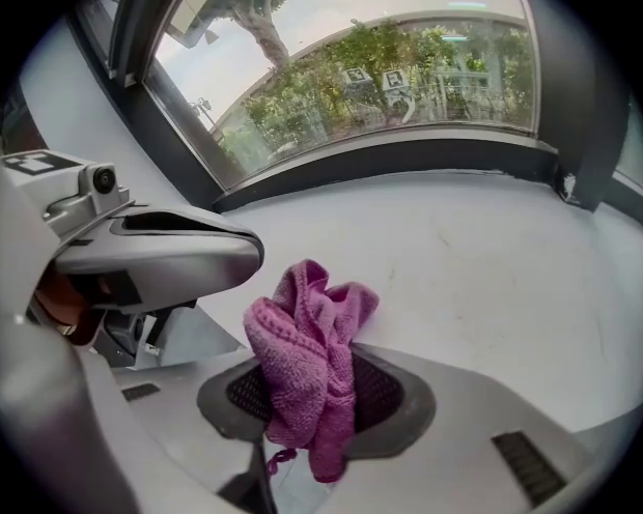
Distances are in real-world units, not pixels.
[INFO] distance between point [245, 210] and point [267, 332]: 406 millimetres.
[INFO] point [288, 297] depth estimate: 94 millimetres.
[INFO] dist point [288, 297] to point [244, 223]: 314 millimetres.
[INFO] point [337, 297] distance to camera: 109 millimetres.
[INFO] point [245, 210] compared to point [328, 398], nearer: Point [328, 398].
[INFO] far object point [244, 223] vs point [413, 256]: Point [244, 223].
